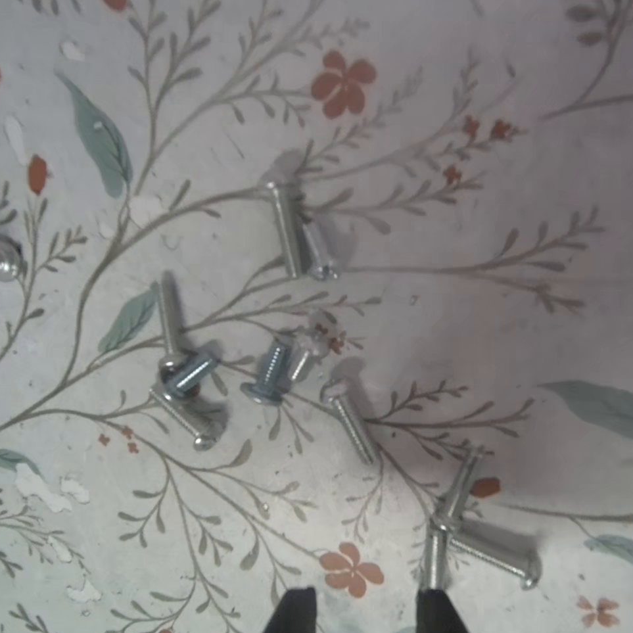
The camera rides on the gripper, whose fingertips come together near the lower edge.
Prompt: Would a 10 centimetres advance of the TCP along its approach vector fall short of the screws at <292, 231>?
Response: no

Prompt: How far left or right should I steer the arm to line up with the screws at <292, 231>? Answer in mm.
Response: 19 millimetres left

